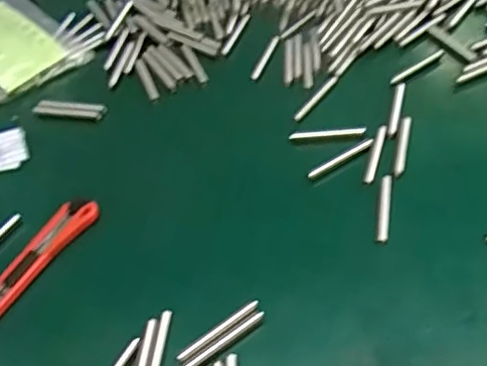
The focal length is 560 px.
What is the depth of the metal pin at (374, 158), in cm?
42.5
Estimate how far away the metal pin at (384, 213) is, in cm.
39.7
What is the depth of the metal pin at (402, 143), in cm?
43.1
